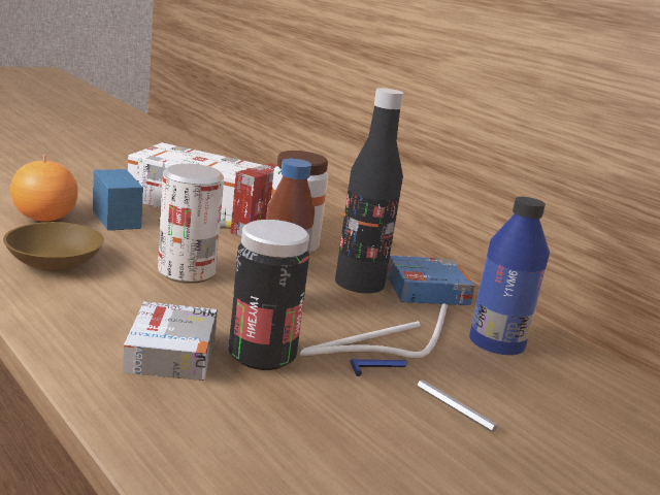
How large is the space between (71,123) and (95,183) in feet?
1.61

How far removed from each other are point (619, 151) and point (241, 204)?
0.53 metres

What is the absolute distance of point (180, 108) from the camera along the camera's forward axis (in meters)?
2.01

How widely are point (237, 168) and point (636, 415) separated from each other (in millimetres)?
607

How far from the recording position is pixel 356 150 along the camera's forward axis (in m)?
1.50

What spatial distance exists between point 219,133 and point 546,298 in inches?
38.40

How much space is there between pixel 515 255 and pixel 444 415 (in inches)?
7.18

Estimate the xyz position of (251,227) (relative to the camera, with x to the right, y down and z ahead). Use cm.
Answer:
(-7.0, -1.8, 69.0)

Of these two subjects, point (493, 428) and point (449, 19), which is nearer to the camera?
point (493, 428)

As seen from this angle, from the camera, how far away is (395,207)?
0.88m

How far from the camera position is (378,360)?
2.445 ft

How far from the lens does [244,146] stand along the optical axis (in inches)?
71.01

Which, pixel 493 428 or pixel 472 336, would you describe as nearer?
pixel 493 428

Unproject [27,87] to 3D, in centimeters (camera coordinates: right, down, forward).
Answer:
(-65.9, -34.9, 168.3)

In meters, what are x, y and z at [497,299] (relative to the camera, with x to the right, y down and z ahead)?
(0.170, 0.053, 0.787)

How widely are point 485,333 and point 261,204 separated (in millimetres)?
357

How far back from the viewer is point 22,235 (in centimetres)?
87.7

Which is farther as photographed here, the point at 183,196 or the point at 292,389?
the point at 183,196

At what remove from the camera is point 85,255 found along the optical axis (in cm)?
83.6

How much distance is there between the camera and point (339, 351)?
759mm

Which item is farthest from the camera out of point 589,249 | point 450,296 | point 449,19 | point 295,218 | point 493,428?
point 449,19

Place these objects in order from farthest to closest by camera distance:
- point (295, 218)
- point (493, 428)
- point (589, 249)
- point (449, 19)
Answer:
point (449, 19), point (589, 249), point (295, 218), point (493, 428)

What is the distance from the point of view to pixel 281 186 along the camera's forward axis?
0.79 meters
